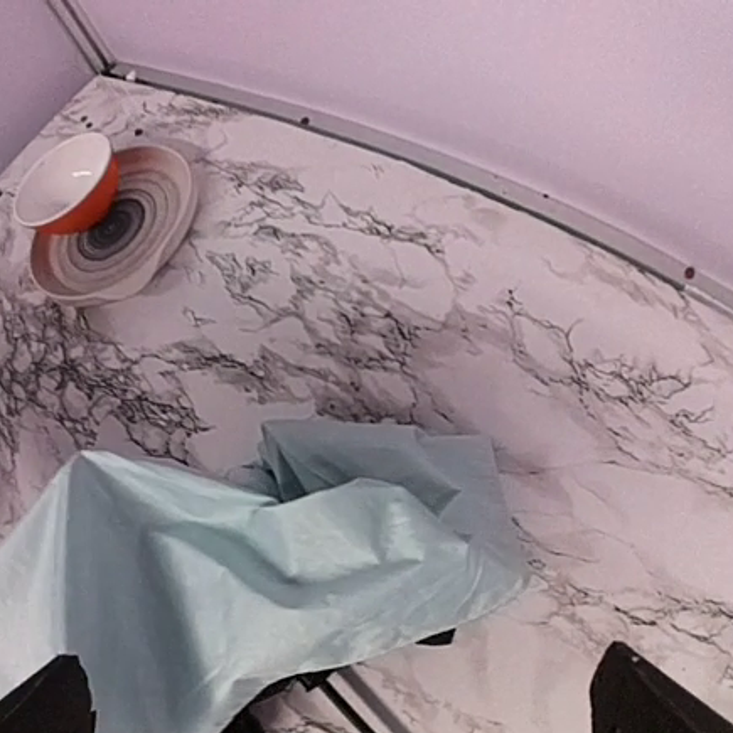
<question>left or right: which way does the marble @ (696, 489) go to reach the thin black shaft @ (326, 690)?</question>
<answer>Left</answer>
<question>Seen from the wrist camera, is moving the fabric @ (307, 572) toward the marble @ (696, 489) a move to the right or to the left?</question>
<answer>Right</answer>
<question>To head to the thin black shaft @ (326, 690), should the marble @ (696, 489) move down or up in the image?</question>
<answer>Down</answer>
